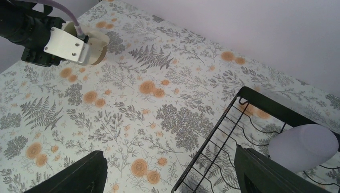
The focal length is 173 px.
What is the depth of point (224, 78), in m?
0.495
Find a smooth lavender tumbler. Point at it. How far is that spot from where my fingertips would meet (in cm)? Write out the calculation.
Where the fingertips would meet: at (174, 159), depth ≈ 9.5 cm
Smooth lavender tumbler: at (302, 147), depth ≈ 27.4 cm
Forward = object depth − fingertip depth = 27.4 − 9.5 = 17.9 cm
Right of the fingertips ≈ 21.1 cm
Down from the fingertips ≈ 4.5 cm
Total distance = √(forward² + right² + down²) = √(17.9² + 21.1² + 4.5²) = 28.0 cm
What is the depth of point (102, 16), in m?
0.695
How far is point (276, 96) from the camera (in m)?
0.454
